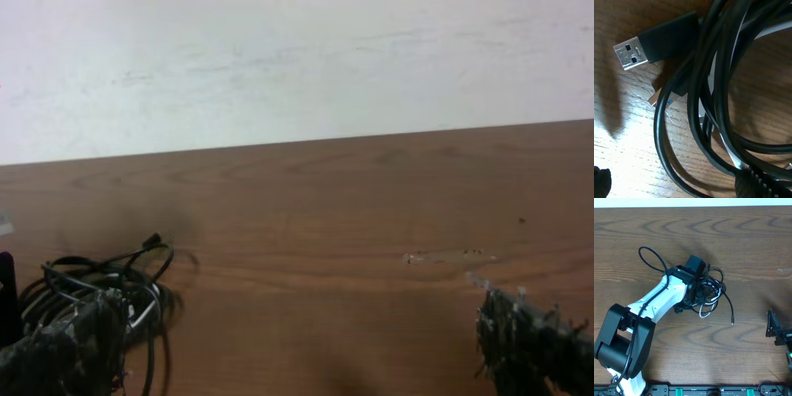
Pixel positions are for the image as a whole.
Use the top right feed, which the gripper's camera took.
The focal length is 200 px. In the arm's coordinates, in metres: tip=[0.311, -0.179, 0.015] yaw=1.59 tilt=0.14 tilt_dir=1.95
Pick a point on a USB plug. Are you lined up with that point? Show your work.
USB plug: at (632, 54)
Where the gripper would land: (667, 151)
Error right in the picture ≈ -0.016 m
Error up in the picture ≈ 0.055 m
Picture right, in the arm's axes = (cos(yaw), sin(yaw)) = (cos(1.59), sin(1.59)) = (-0.019, 1.000)
Picture up, in the arm's axes = (-sin(yaw), cos(yaw)) = (-1.000, -0.019)
Move = error right · picture right + error up · picture up = -0.016 · (-0.019, 1.000) + 0.055 · (-1.000, -0.019) = (-0.055, -0.017) m
New position = tip + move = (0.311, -0.179) + (-0.055, -0.017) = (0.256, -0.196) m
Length of the move = √((-0.055)² + (-0.017)²) = 0.058 m
Lined up (within 0.02 m)? 0.058 ≥ 0.02, so no
